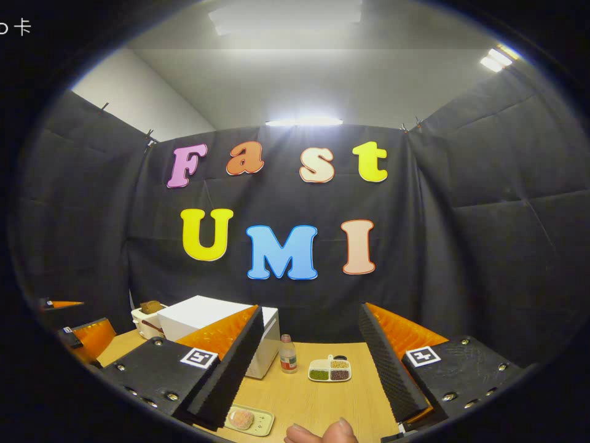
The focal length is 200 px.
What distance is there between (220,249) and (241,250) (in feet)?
0.382

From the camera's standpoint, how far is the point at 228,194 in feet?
3.417

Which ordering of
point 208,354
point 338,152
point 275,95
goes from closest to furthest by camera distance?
point 208,354
point 338,152
point 275,95

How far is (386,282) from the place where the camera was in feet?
2.869

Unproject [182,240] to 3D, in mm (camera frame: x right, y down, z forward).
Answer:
(-653, 122, 1008)

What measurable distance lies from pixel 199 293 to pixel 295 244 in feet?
2.085

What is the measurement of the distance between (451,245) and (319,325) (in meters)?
0.765

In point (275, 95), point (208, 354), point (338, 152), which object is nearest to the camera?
point (208, 354)

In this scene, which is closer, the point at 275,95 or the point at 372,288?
the point at 372,288

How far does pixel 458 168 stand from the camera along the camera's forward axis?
2.004 ft

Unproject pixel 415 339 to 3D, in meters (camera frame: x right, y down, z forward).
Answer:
(0.067, 0.077, 0.077)

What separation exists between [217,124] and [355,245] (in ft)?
10.674

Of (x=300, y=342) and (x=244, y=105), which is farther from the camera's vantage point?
(x=244, y=105)

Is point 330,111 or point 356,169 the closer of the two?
point 356,169

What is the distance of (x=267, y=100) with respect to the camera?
2.280 m

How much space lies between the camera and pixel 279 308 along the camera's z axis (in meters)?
0.904

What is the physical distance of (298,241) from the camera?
0.963m

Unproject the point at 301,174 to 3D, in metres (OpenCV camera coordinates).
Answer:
(0.032, -0.286, 1.033)

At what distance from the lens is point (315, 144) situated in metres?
1.069

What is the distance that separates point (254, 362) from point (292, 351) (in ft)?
0.455

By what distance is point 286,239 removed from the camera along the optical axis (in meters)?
0.970

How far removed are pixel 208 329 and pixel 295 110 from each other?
3.055 meters

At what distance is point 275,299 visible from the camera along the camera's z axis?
91.5cm
